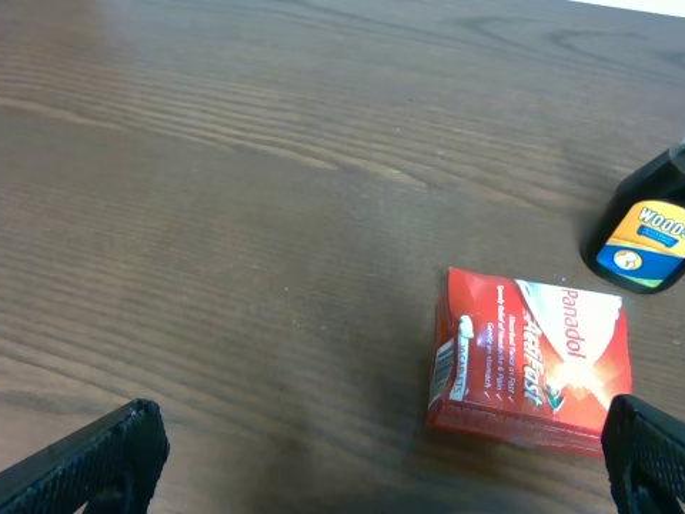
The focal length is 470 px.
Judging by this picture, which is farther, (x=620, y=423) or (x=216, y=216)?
(x=216, y=216)

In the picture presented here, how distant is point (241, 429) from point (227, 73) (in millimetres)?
296

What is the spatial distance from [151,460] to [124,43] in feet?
1.401

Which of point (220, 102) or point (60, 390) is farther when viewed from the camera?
point (220, 102)

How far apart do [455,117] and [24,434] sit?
0.328 metres

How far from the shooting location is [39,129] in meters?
0.343

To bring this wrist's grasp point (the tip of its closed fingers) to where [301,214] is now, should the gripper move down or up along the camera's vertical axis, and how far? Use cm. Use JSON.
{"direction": "up", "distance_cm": 6.0}

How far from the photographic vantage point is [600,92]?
1.246 feet

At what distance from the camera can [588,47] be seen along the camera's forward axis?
427mm

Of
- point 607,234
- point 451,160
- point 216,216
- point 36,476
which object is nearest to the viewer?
point 36,476

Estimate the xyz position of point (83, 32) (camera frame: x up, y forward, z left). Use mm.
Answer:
(203, 431, 233)

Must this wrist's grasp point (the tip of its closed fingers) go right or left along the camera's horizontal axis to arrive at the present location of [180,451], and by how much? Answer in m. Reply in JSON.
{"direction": "left", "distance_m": 0.075}

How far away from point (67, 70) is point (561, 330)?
1.369 feet

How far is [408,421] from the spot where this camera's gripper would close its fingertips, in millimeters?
126

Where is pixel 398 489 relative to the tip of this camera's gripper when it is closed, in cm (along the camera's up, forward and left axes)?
(-6.4, 9.8, -1.9)

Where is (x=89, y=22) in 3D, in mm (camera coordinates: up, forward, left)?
(218, 442, 235)

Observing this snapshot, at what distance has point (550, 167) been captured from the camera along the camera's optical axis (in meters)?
0.319

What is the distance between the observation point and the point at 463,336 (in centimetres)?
20.0

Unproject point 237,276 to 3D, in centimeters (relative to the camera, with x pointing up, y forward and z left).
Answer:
(-1.1, 26.3, 5.8)

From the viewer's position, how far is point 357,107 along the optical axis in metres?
0.362

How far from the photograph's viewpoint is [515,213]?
0.292 metres

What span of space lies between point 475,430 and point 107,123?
32.4 centimetres

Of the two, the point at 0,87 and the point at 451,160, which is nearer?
the point at 451,160

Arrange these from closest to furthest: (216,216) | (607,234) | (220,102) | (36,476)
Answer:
(36,476) < (607,234) < (216,216) < (220,102)

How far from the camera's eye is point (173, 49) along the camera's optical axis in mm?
414

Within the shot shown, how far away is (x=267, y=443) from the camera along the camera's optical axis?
0.206 meters

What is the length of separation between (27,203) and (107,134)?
7.4cm
